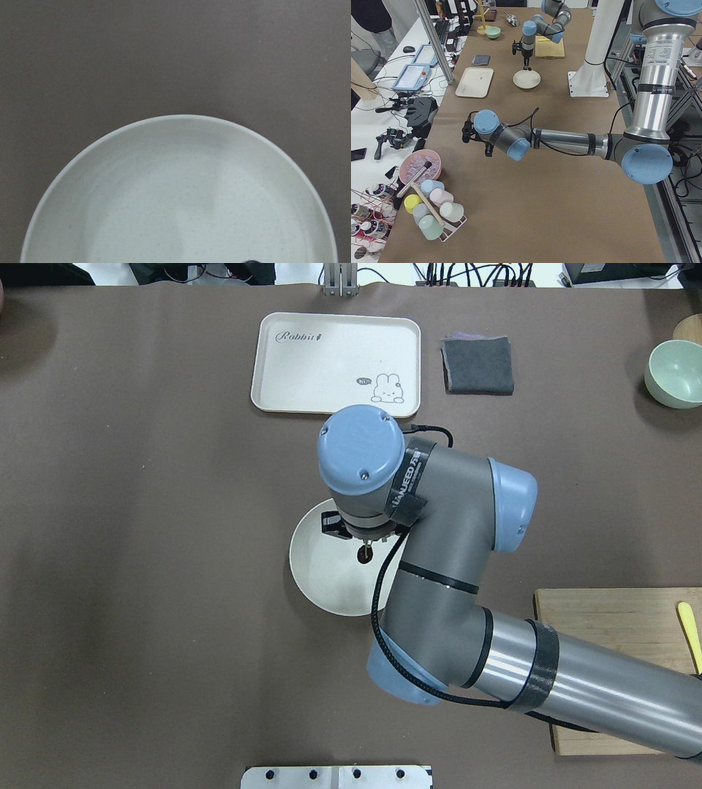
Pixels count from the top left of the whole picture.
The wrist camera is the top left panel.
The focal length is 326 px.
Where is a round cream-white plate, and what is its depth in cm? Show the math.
Position in the image: (140, 221)
Edges: (38, 203), (322, 203)
Size in pixels = 322 - 38 = 284 px
Physical size ≈ 18.0 cm
Depth = focal length * physical size / size in pixels = 326 * 18.0 / 284 = 20.7 cm
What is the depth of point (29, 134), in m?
0.233
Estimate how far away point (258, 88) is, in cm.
24.9
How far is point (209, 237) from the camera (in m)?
0.231
